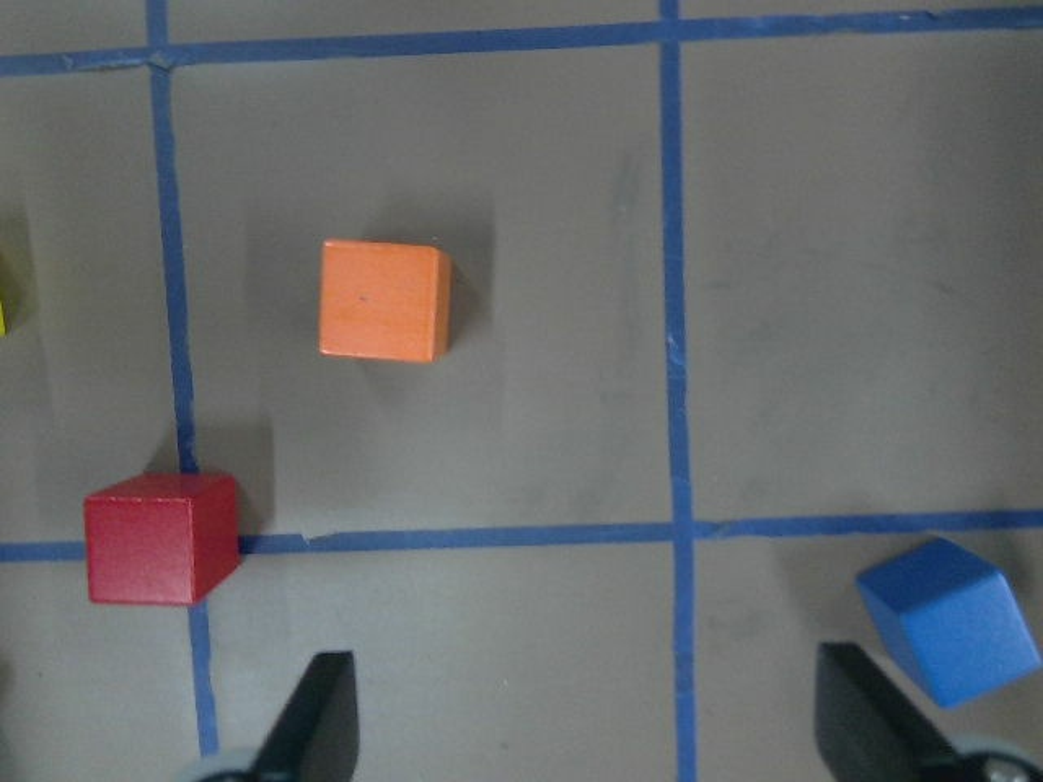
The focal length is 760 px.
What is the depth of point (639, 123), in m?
0.358
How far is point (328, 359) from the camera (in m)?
0.372
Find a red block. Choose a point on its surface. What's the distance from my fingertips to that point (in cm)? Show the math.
Where the fingertips would meet: pixel (580, 663), depth: about 16.0 cm
Red block: pixel (160, 530), depth: about 33.1 cm
Ahead = object depth - fingertip depth = 33.1 - 16.0 = 17.1 cm
Right of the fingertips: about -17.1 cm
Down from the fingertips: about 0.3 cm
Distance = sqrt(ahead^2 + right^2 + down^2) = sqrt(17.1^2 + (-17.1)^2 + 0.3^2) = 24.2 cm
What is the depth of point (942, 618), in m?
0.328
